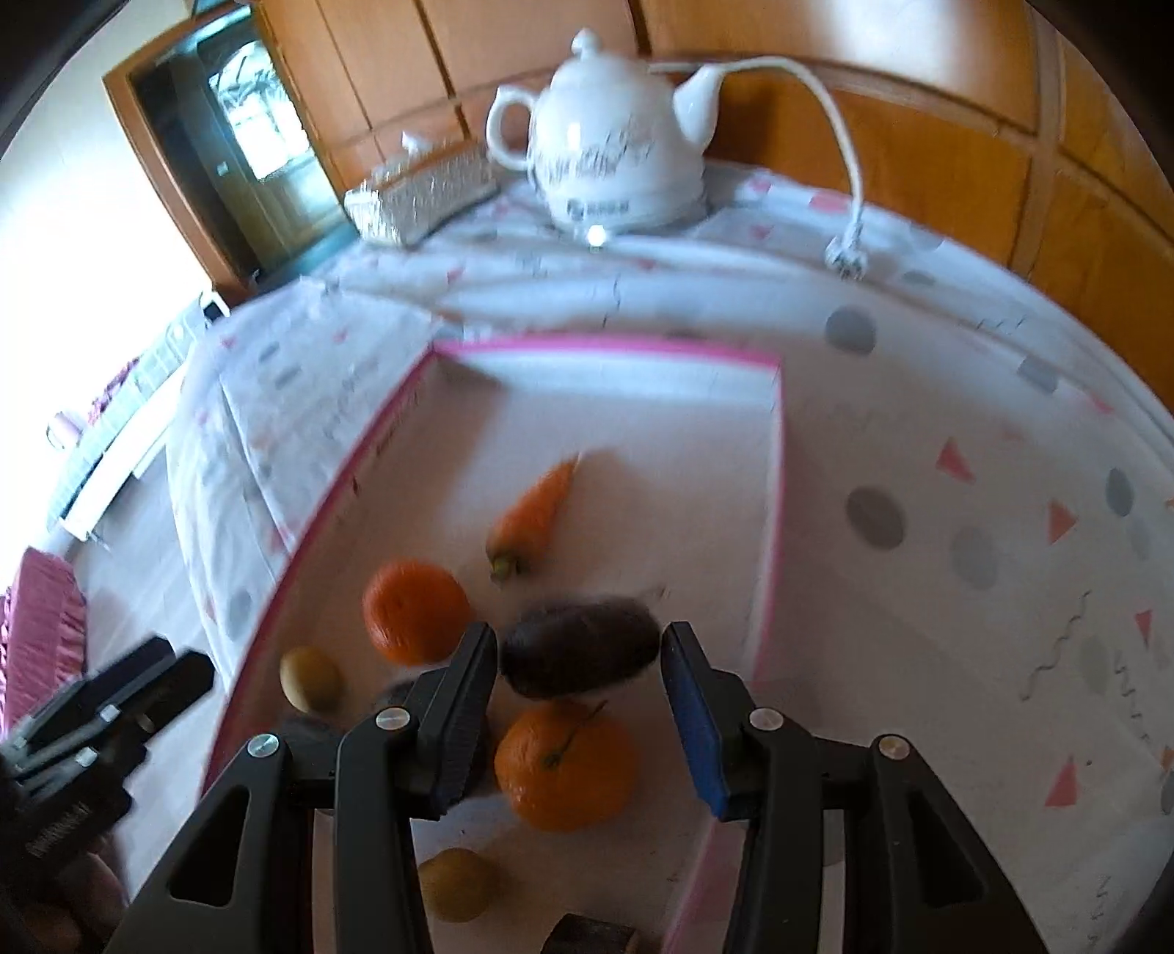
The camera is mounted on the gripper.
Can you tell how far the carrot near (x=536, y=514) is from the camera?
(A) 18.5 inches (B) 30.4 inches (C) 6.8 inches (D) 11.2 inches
C
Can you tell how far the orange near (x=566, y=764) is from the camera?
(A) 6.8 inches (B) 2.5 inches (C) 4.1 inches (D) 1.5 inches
C
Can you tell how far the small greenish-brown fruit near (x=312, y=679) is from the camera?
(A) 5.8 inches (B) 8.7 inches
A
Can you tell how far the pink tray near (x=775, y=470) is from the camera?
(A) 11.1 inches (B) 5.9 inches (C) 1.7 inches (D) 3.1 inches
B
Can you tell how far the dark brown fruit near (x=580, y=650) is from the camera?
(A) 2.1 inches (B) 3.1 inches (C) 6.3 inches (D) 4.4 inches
D
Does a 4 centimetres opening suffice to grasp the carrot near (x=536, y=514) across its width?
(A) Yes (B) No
A
